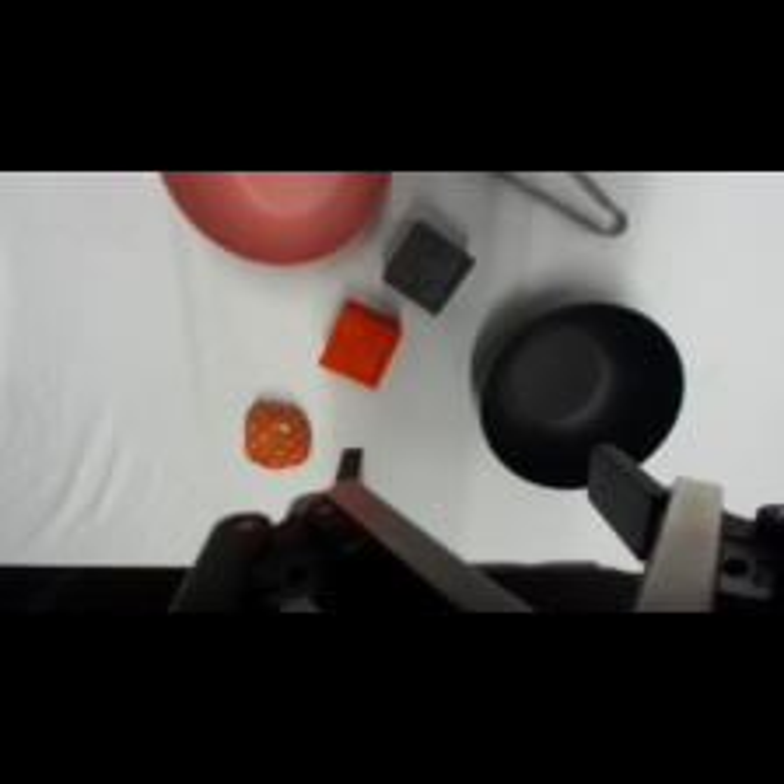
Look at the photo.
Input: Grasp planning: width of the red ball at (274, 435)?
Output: Approx. 2.3 in
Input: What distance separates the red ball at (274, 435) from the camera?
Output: Approx. 15.9 in
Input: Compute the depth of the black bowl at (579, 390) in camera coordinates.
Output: Approx. 16.8 in
